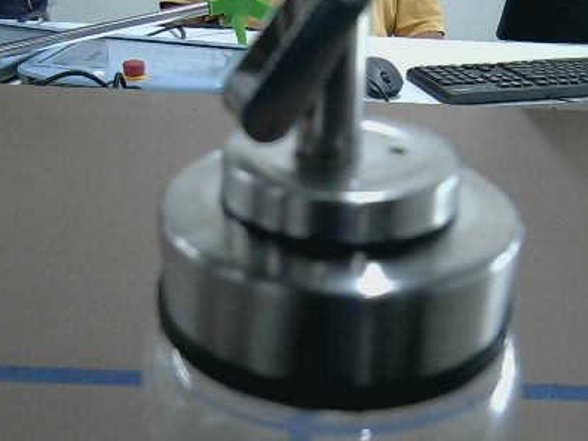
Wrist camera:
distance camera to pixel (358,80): 87mm.
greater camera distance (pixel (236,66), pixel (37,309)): Pixel (37,309).
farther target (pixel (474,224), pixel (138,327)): Pixel (138,327).
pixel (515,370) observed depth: 321mm.
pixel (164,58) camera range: 1012mm.
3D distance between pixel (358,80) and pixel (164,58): 969mm.
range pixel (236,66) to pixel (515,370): 273mm.
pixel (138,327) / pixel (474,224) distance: 271mm.
